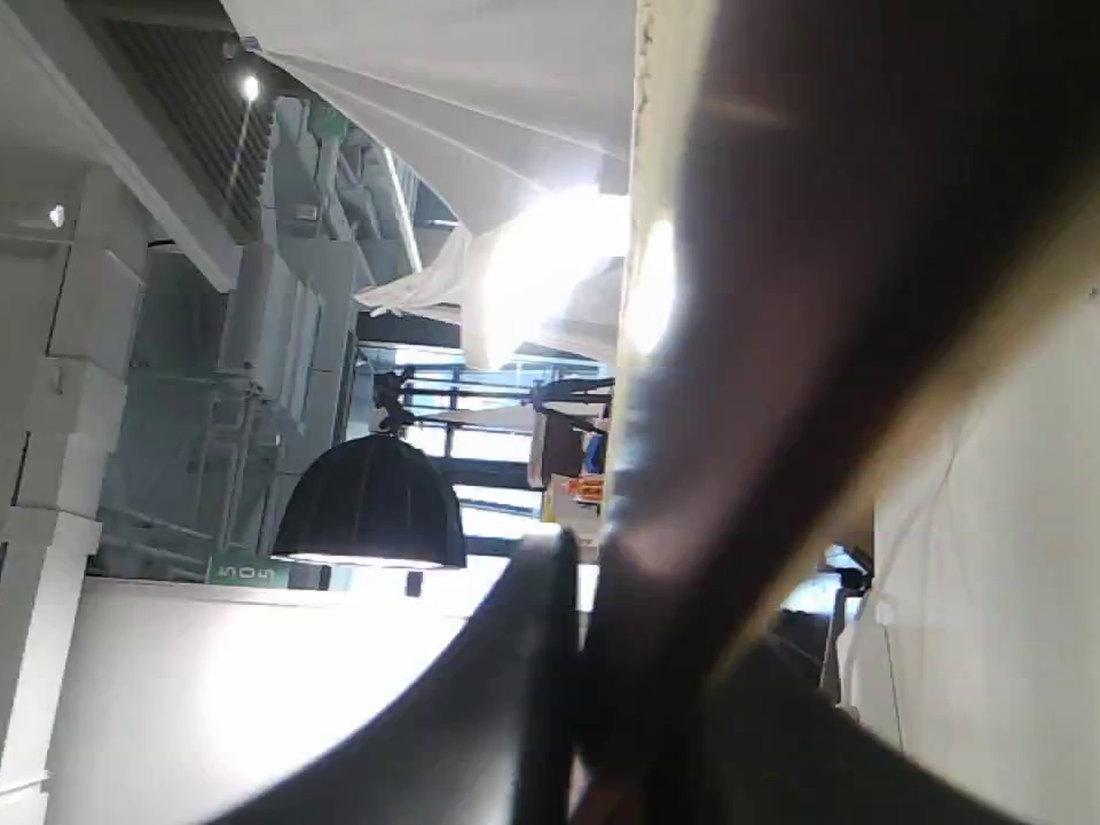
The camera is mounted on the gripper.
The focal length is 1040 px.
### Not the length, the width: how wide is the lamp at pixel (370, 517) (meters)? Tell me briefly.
The real-world width of the lamp at pixel (370, 517) is close to 0.633 meters.

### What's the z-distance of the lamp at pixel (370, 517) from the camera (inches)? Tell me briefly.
Looking through the camera, the lamp at pixel (370, 517) is about 151.4 inches away.

